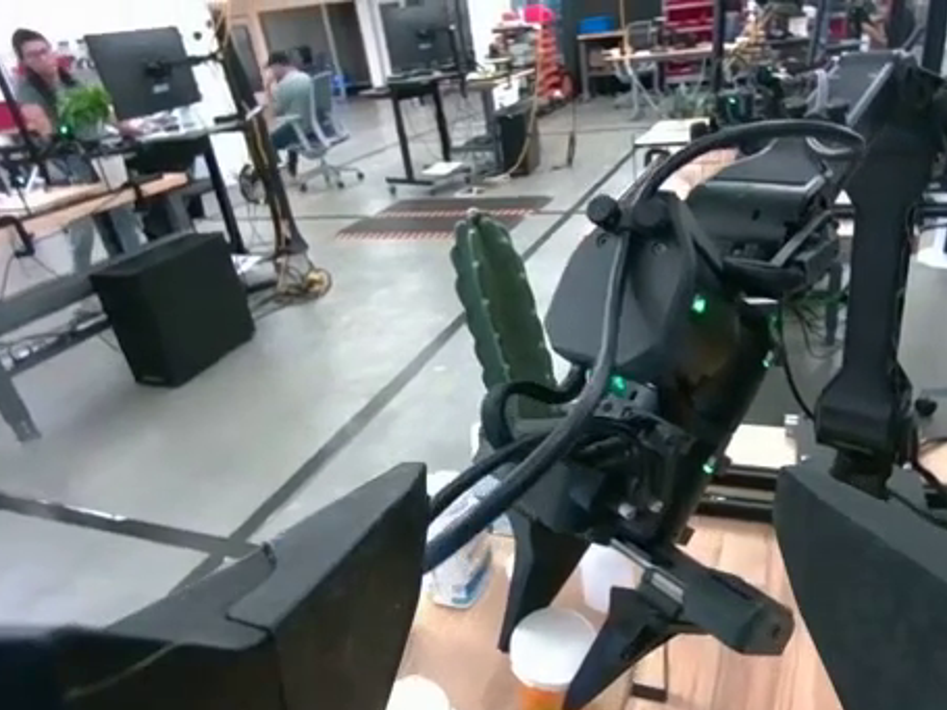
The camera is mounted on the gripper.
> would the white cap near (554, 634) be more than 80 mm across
Nope.
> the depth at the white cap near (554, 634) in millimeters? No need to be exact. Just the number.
353
